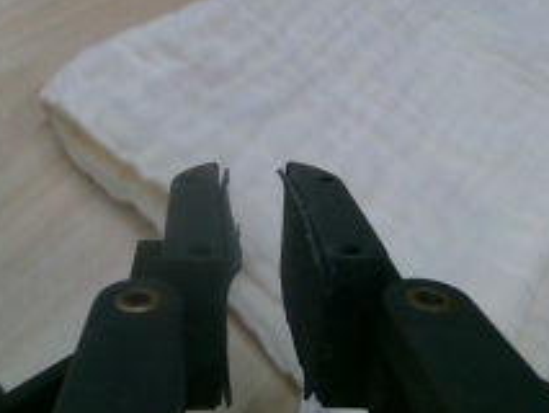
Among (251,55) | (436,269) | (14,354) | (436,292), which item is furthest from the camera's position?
(251,55)

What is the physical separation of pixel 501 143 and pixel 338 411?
104 mm

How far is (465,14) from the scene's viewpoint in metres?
0.22

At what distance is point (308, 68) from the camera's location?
0.589 ft

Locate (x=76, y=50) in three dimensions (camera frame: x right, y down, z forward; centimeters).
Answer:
(-6.3, -5.0, 16.9)

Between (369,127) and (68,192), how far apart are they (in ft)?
0.30

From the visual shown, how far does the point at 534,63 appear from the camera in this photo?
212mm

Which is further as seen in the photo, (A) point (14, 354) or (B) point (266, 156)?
(B) point (266, 156)

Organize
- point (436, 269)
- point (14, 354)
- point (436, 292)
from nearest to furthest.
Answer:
point (436, 292) < point (14, 354) < point (436, 269)

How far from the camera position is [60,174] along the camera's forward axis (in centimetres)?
14.5

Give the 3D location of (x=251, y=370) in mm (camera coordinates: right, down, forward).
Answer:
(-6, 37, 128)

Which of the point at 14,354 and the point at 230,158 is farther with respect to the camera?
the point at 230,158

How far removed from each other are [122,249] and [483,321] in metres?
0.09

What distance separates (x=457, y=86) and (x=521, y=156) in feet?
0.10

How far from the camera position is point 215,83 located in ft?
0.54

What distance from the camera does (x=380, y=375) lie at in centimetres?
7.8

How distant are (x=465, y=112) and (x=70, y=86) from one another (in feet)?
0.41

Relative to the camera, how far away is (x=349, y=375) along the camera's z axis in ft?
0.27

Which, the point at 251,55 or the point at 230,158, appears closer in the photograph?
the point at 230,158

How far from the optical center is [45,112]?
0.503ft

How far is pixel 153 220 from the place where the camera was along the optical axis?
0.456 ft

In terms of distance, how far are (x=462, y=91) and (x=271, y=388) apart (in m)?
0.12

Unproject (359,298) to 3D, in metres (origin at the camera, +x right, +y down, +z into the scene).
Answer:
(0.011, 0.012, 0.079)
